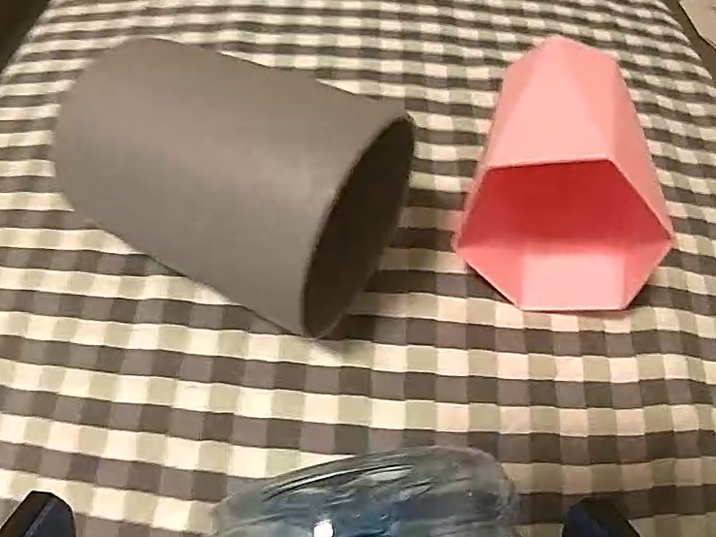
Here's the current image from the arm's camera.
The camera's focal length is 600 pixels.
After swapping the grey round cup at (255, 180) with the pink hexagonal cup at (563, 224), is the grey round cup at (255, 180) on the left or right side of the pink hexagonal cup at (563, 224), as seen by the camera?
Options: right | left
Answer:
right
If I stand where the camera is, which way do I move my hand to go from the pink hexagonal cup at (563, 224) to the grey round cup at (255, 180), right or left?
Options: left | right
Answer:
left
